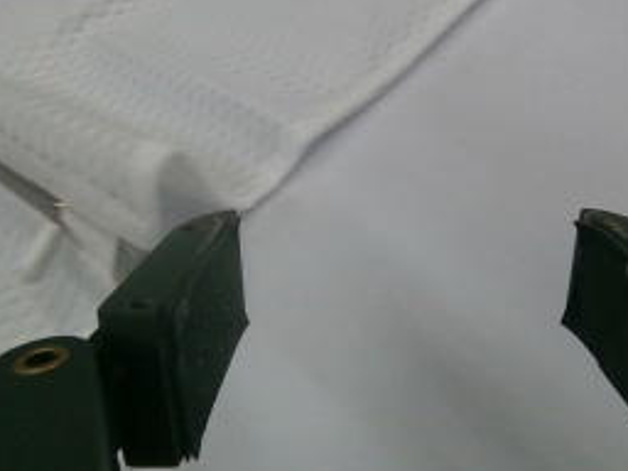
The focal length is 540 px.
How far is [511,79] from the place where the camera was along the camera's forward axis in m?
0.199

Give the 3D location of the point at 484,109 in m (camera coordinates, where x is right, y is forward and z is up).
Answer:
(0.064, 0.193, 0.047)

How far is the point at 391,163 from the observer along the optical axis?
185 millimetres

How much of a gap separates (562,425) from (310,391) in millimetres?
67

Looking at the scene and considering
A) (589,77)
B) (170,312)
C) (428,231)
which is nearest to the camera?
(170,312)

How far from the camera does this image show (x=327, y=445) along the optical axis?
139 millimetres

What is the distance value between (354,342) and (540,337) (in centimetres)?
5.2

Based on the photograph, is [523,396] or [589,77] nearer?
[523,396]

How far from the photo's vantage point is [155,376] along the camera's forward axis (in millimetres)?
72

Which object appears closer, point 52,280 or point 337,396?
point 337,396

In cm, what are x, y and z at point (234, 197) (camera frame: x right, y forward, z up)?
(-2.7, 18.8, 1.3)

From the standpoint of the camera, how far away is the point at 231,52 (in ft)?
0.768

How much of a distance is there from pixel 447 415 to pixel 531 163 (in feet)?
0.299

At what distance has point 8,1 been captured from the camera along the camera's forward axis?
0.926 feet

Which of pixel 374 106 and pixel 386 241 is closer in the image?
pixel 386 241

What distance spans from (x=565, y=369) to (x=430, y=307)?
0.132ft

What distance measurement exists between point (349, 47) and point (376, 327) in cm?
12.6

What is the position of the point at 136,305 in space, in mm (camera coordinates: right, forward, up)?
(-23, 73, -9)

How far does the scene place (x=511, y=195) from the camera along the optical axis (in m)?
0.170

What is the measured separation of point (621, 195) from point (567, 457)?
8.6 centimetres

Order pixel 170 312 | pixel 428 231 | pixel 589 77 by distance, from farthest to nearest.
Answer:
pixel 589 77 > pixel 428 231 > pixel 170 312

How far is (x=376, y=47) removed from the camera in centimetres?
22.0

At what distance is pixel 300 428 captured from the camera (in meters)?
0.143
